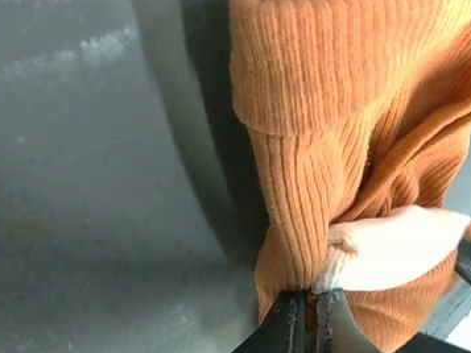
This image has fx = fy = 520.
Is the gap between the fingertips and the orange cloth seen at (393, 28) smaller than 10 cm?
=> Yes
